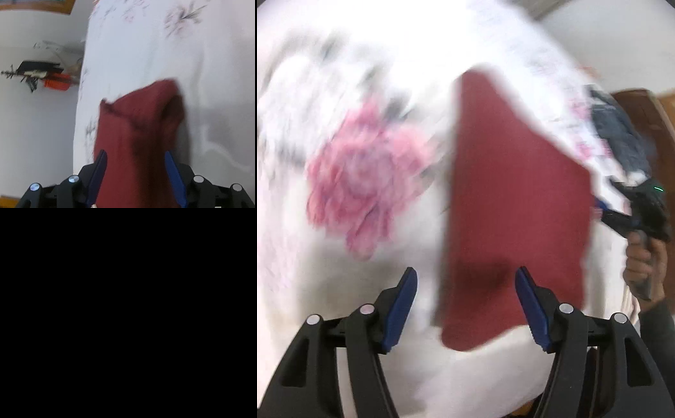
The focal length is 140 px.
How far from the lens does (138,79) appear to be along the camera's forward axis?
1.118 feet

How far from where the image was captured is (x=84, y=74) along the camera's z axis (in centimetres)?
96.1

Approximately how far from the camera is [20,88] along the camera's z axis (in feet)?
6.013

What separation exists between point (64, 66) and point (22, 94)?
98.6 cm

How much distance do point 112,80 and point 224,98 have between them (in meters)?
0.394

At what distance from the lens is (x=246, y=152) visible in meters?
0.103

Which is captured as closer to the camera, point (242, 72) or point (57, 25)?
point (242, 72)

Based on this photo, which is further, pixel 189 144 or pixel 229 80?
pixel 189 144

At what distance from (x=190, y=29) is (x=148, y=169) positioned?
25.1 cm

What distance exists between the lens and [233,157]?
0.116 m

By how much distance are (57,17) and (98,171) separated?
2.550m

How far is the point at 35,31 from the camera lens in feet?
6.222

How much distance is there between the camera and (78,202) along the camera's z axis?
0.188 feet

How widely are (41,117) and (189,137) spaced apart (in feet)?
7.858

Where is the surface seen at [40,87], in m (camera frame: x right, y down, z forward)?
(-1.513, -0.320, 2.060)

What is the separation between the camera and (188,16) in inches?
8.55

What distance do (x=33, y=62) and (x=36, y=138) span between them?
47.76 inches

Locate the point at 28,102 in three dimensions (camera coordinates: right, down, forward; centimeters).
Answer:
(-168.1, -7.4, 190.2)

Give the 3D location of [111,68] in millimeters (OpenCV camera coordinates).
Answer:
(-64, -136, 525)

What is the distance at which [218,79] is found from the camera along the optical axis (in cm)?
15.3

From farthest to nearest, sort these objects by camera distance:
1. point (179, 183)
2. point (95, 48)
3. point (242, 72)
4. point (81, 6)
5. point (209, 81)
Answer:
point (81, 6), point (95, 48), point (209, 81), point (242, 72), point (179, 183)

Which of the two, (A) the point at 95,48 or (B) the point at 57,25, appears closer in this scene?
(A) the point at 95,48

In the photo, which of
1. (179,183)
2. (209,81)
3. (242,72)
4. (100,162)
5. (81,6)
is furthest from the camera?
(81,6)
